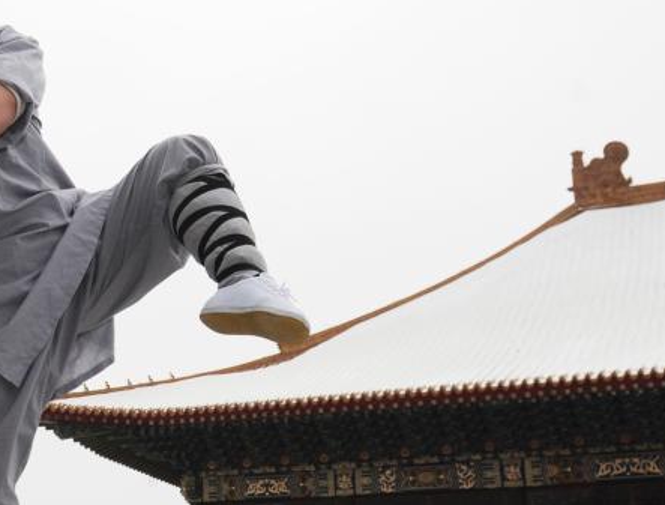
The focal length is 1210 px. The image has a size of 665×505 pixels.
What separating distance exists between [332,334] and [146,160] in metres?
13.8

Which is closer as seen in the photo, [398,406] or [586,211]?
[398,406]

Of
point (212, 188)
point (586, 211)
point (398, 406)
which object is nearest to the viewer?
point (212, 188)

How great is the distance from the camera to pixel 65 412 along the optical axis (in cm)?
1318

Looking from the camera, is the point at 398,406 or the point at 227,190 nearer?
the point at 227,190

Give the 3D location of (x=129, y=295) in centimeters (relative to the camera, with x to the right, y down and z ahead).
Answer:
(-45, 9, 265)

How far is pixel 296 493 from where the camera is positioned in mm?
13489

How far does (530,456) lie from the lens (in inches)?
501

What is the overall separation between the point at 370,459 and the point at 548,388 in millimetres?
2554

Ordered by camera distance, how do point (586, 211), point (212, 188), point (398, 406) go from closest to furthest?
point (212, 188)
point (398, 406)
point (586, 211)

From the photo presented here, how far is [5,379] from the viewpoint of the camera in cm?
250

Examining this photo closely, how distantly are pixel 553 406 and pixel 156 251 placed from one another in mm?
10195

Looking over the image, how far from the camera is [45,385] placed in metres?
2.65

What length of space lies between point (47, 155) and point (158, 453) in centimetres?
1180

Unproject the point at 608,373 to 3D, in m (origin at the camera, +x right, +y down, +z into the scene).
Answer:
(2.56, 1.13, 11.54)

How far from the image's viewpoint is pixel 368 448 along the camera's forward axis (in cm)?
1327

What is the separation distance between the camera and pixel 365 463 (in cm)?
1331

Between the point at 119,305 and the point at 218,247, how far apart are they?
452 millimetres

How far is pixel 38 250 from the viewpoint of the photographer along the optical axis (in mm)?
2580

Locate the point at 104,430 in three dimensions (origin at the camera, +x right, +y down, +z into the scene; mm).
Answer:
(-2564, 1999, 13466)

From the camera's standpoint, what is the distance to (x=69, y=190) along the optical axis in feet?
8.98

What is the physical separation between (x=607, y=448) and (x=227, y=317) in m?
11.0
